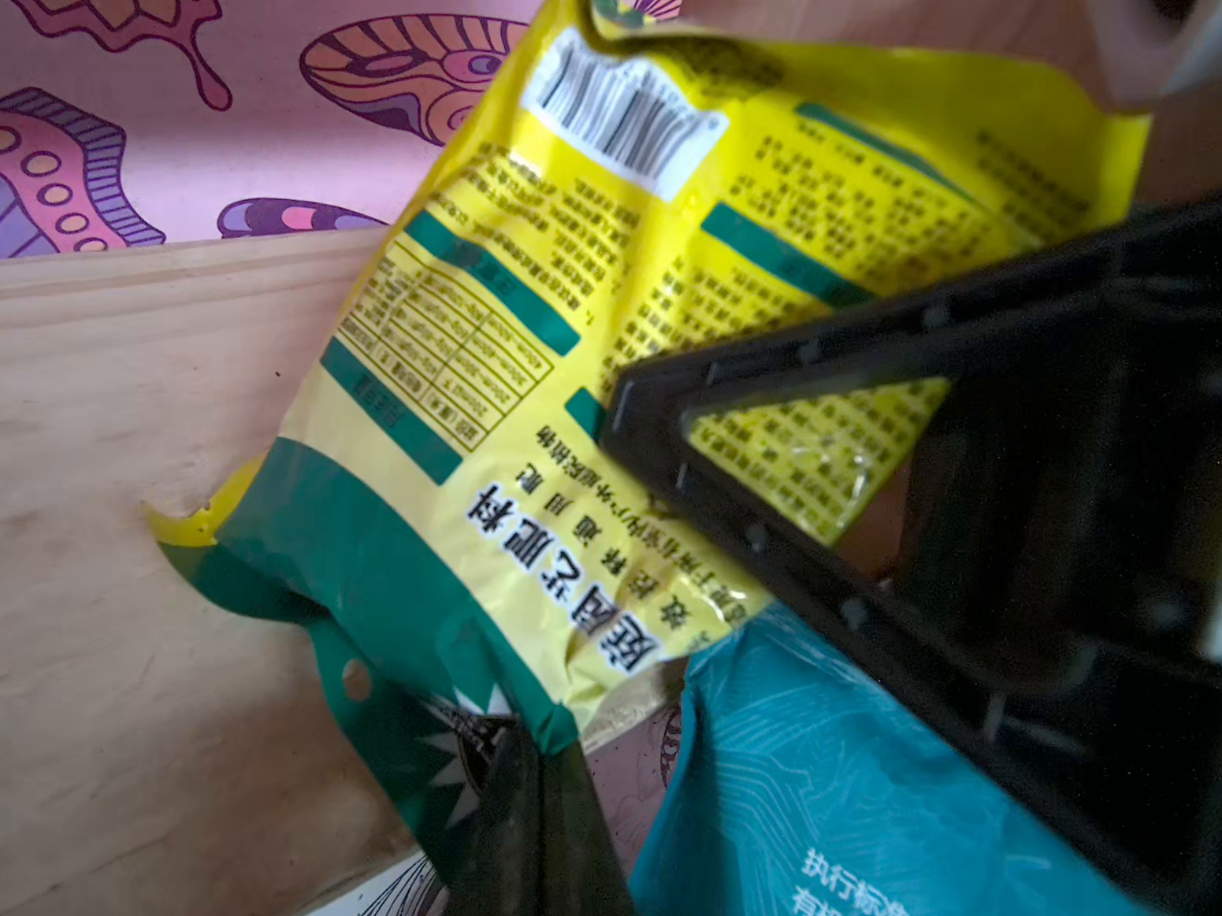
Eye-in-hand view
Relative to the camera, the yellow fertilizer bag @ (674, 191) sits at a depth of 9.0 centimetres.
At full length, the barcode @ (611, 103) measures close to 3.4 centimetres.
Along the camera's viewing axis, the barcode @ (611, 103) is 9.3 centimetres out.
